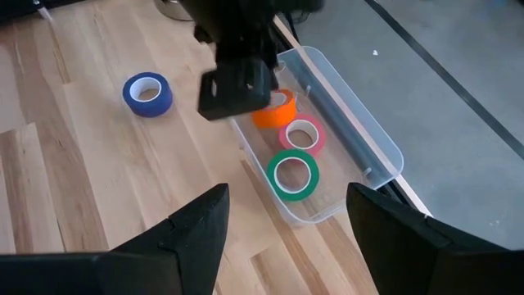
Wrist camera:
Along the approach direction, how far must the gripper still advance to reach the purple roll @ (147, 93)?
0.290 m.

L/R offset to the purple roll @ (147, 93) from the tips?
Left 0.185 m.

